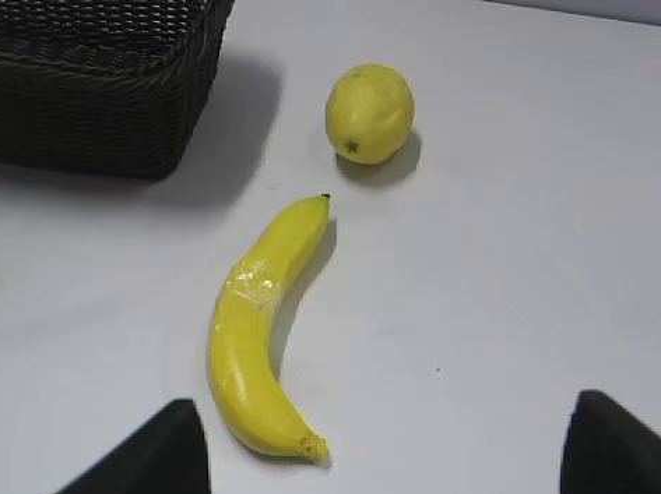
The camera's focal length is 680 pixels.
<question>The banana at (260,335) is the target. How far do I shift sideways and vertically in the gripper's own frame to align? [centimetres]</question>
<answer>Left: 6.7 cm, down: 9.5 cm</answer>
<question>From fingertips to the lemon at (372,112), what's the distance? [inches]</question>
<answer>14.5 in</answer>
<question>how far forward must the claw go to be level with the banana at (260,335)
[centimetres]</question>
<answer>23.8 cm</answer>
